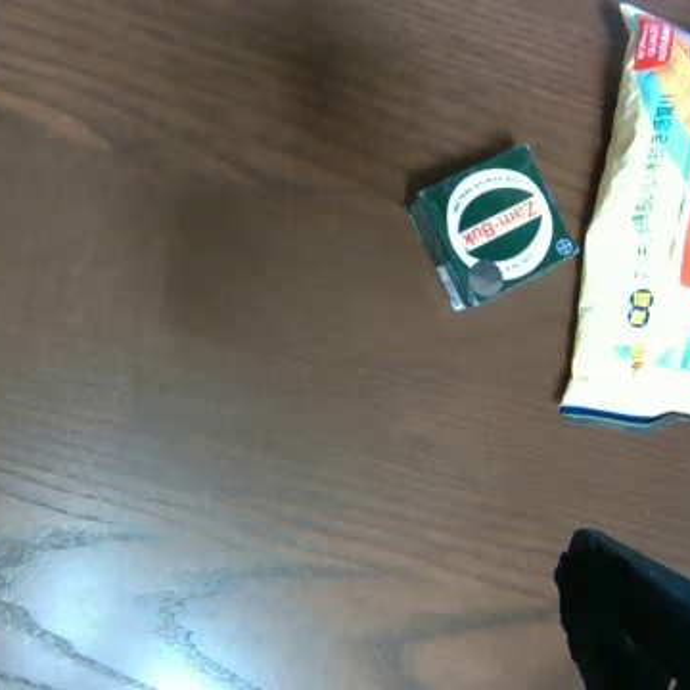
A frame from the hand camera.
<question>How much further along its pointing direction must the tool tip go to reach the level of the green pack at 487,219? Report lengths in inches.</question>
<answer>9.1 in</answer>
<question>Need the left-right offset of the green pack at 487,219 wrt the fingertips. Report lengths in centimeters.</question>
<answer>right by 11.4 cm</answer>
